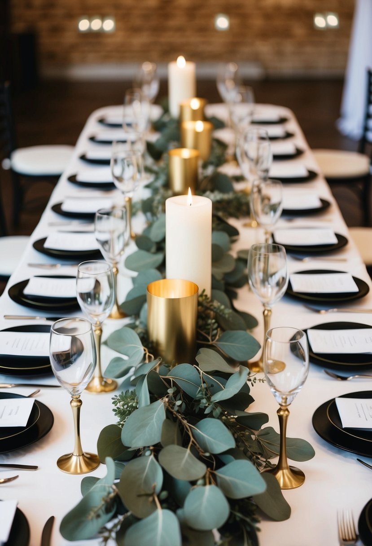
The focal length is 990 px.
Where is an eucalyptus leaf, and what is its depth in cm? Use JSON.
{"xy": [141, 485], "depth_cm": 122.4}
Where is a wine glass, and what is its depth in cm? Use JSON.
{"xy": [286, 389], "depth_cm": 132.4}
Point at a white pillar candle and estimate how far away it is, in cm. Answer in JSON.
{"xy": [189, 239], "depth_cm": 158.7}
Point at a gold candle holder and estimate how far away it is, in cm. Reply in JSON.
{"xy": [172, 319], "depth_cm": 146.9}
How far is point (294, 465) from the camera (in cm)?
139.5
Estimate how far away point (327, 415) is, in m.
1.466
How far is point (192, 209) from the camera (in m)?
1.575
